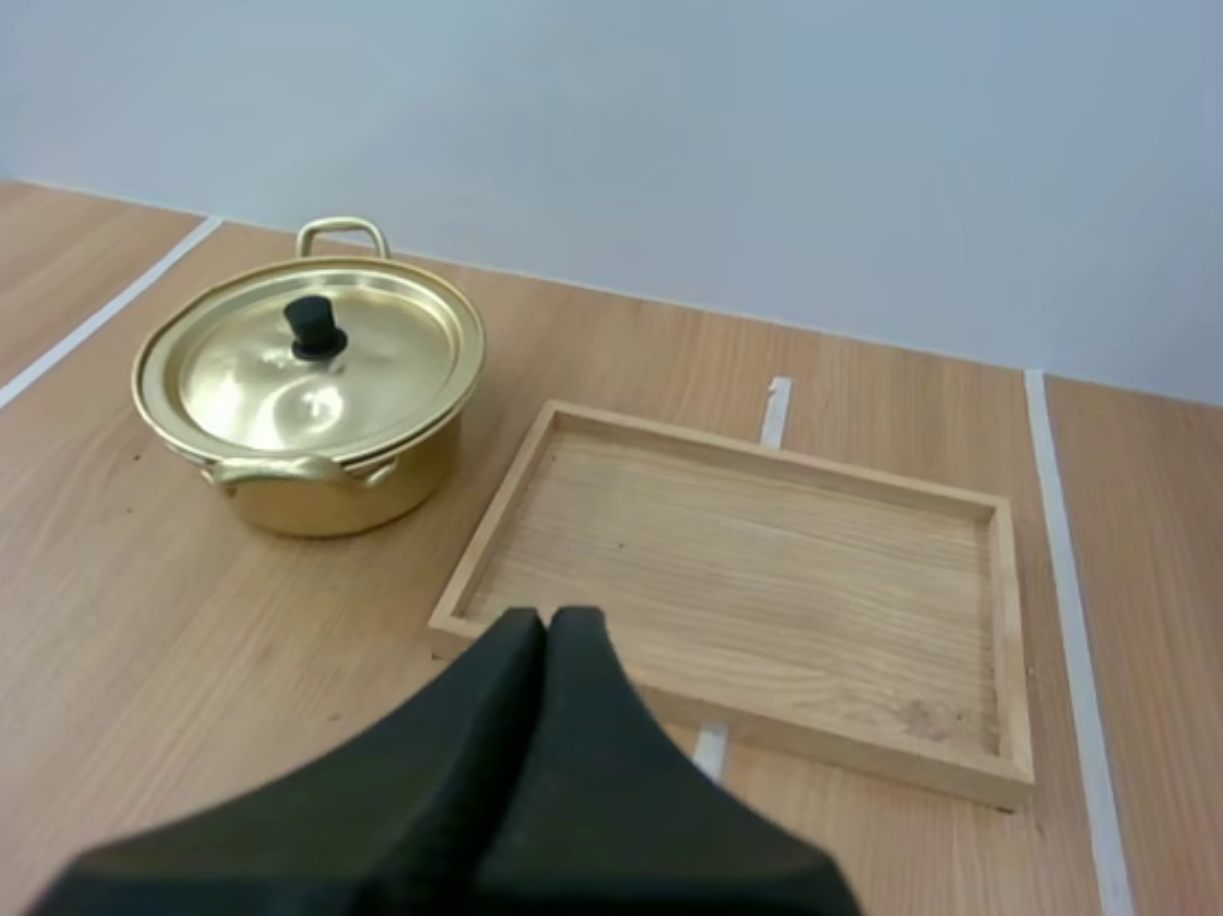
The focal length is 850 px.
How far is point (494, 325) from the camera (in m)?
0.577
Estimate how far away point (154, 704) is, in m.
0.365
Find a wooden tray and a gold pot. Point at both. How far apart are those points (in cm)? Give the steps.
Wooden tray: pixel (809, 603), depth ~ 41.3 cm
Gold pot: pixel (314, 382), depth ~ 41.2 cm
Gap in the image plane ~ 26.4 cm
Depth gap = 41.3 - 41.2 = 0.1 cm
Distance = sqrt(gap in the image plane**2 + depth gap**2) = sqrt(26.4**2 + 0.1**2) = 26.4 cm
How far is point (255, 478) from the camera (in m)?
0.345
